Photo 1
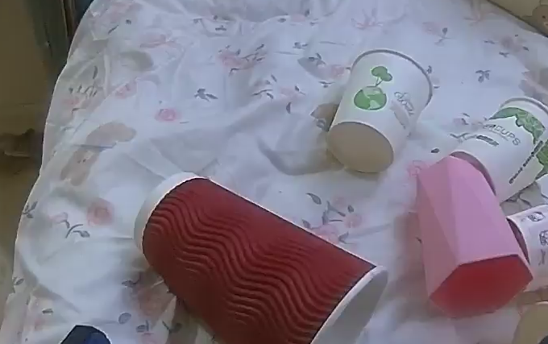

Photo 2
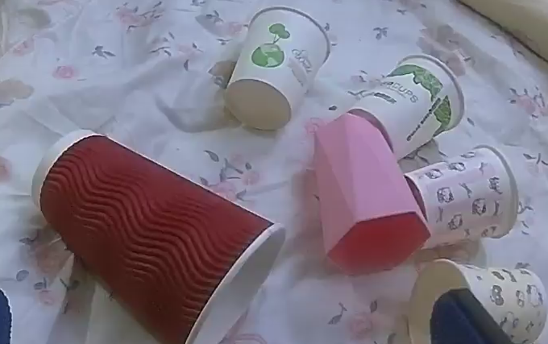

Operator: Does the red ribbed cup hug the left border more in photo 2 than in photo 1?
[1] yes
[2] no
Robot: [1]
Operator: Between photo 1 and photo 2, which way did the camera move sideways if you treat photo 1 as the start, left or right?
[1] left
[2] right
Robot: [2]
